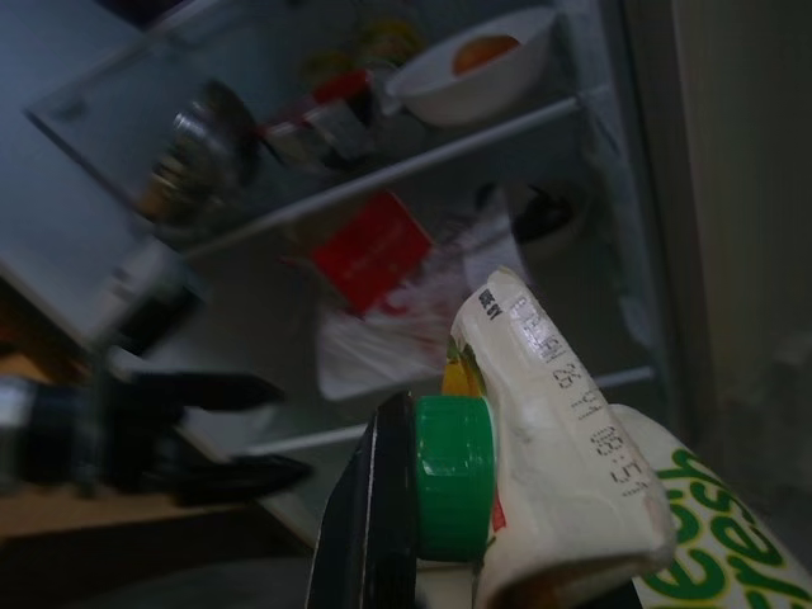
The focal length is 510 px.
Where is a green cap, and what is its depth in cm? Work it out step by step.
Position in the image: (454, 438)
Edge pixels: (455, 396), (455, 561)
Span in pixels = 561 - 396 = 165 px
Actual span ~ 2.4 cm
Depth = focal length * actual span / span in pixels = 510 * 2.4 / 165 = 7.4 cm
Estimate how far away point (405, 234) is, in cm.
52.0
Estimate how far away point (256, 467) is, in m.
0.275
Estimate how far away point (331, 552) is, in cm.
6.9
